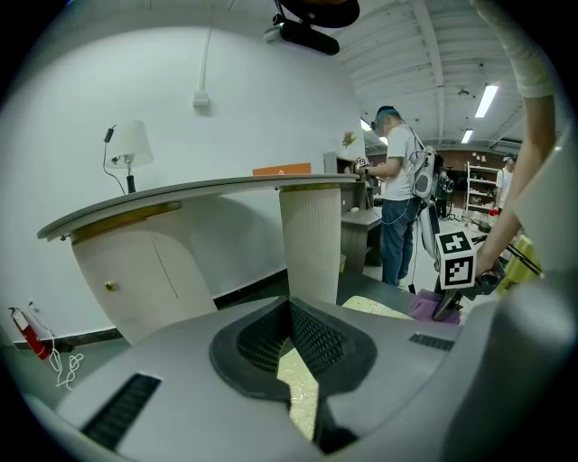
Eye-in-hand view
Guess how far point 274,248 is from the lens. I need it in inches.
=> About 41.8 inches from the camera.
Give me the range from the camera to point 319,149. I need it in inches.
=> Point 319,149 sits about 44.4 inches away.
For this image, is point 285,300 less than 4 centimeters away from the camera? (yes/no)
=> No.
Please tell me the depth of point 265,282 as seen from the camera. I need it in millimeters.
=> Depth: 1074 millimeters.
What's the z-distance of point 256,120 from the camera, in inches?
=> Somewhere near 30.3 inches.
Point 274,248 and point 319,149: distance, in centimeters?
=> Straight line: 97.4 centimeters.
